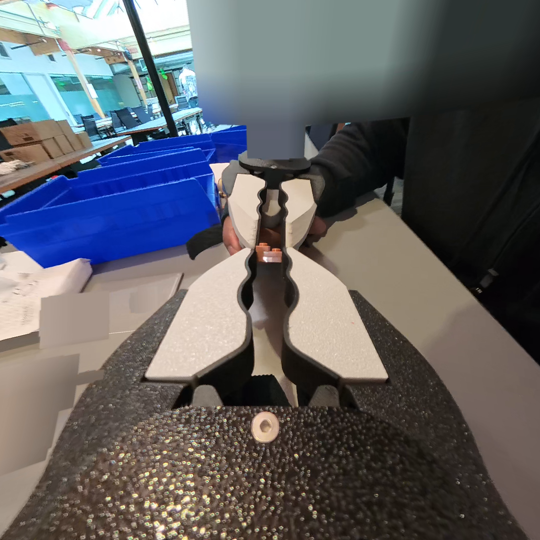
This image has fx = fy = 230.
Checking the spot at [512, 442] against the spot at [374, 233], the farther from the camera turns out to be the spot at [374, 233].
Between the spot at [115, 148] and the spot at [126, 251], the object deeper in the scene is the spot at [115, 148].
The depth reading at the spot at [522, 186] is 19.2cm.
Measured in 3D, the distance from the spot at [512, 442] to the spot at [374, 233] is 24.7cm.
